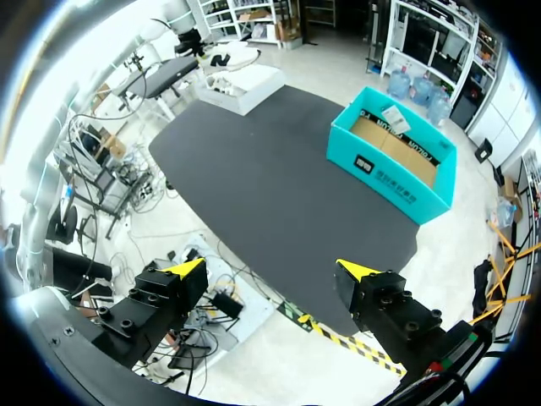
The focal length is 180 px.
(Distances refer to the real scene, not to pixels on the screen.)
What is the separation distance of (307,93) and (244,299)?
122.8 centimetres

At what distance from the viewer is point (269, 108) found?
703 millimetres

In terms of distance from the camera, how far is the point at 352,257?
1.432 ft

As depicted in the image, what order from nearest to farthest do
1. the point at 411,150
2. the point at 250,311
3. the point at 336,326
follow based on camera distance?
the point at 336,326
the point at 411,150
the point at 250,311

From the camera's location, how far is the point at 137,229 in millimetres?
1473

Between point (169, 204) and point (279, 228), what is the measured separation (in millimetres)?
1431

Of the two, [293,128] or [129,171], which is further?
[129,171]

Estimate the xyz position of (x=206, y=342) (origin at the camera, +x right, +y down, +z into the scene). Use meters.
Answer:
(-0.367, 0.803, 0.718)

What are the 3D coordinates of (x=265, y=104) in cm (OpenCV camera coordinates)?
(-2.7, -42.2, 71.8)

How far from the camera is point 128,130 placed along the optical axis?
7.630 feet

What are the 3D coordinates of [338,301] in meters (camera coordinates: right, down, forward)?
(0.177, 0.272, 0.397)

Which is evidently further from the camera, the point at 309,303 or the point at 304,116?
the point at 304,116

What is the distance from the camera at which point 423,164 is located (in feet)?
1.612

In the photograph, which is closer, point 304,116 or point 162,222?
point 304,116

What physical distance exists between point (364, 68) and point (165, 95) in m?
3.523

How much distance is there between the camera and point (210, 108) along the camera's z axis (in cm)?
77.7

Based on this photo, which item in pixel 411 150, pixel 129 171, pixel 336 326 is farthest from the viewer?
pixel 129 171

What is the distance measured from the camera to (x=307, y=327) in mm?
977

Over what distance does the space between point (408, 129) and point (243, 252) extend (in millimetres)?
710

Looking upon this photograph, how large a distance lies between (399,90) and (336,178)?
2155mm

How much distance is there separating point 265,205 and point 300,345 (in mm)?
1094

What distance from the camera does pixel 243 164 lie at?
604mm

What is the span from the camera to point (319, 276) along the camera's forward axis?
0.433 metres
